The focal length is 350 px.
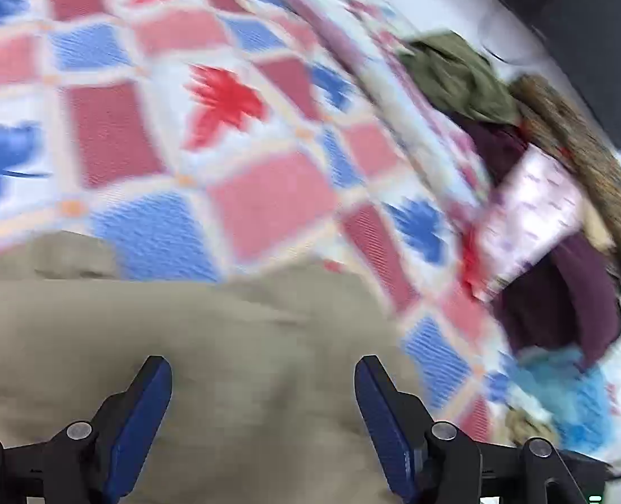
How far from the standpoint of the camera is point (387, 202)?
0.52m

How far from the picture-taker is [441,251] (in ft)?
1.75

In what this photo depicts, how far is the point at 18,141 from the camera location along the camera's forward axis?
0.808ft

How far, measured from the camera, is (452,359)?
16.51 inches

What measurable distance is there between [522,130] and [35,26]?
81.5cm

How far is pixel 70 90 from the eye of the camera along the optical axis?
30.0cm

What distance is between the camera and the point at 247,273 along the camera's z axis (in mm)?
330

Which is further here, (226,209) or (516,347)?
(516,347)

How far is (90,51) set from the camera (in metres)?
0.33

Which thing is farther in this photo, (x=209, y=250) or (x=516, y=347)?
(x=516, y=347)

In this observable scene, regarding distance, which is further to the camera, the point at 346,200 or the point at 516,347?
the point at 516,347

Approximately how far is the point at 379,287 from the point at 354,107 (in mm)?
362

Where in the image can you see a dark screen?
(600,9)

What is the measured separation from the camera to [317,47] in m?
0.62

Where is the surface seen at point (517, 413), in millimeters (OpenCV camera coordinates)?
(496, 358, 644)

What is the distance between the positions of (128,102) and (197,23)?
20.4cm

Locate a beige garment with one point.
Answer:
(203,393)

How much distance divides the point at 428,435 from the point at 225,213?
12.15 inches

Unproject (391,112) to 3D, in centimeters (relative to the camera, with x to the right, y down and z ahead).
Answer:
(16.0, -26.5, 61.9)
